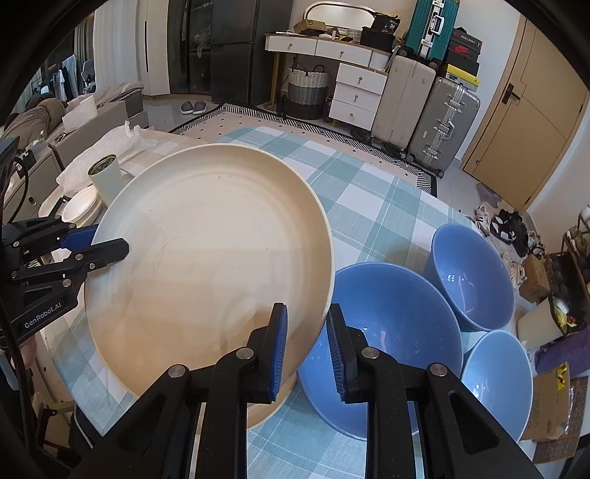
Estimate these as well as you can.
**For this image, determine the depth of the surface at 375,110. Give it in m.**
about 1.510 meters

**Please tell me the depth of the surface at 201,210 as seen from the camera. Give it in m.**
about 0.161 meters

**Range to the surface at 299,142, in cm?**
about 57.3 centimeters

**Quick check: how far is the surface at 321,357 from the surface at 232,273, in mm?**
about 152 millimeters

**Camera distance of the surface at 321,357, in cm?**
about 23.9 centimeters

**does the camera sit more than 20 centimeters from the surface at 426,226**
yes

